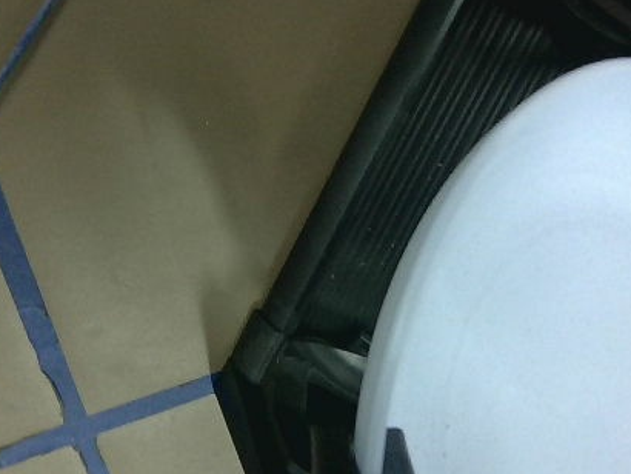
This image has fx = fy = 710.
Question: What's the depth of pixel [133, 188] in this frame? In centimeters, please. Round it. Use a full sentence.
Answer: Measured from the camera, pixel [133, 188] is 26 cm away.

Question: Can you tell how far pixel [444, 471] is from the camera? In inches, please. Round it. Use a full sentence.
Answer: From where the picture was taken, pixel [444, 471] is about 8 in away.

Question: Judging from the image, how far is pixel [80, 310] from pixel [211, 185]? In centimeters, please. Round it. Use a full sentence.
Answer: The actual distance between pixel [80, 310] and pixel [211, 185] is close to 7 cm.

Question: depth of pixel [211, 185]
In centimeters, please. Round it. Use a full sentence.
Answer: Pixel [211, 185] appears at a camera distance of 27 cm.

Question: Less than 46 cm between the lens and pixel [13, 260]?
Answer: Yes.

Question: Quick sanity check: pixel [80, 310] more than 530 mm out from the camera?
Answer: No.

